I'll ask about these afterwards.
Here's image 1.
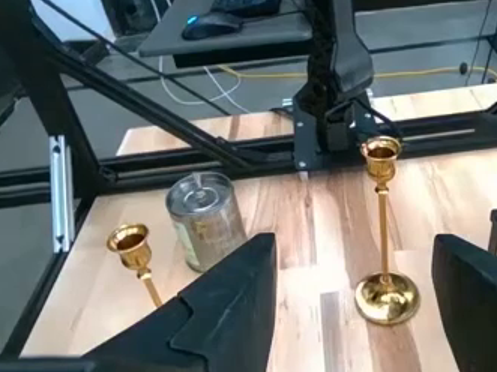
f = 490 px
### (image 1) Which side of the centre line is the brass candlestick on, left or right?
right

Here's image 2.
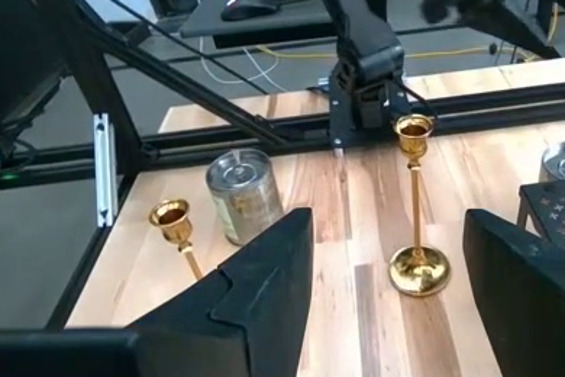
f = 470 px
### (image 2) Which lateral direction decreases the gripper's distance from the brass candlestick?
right

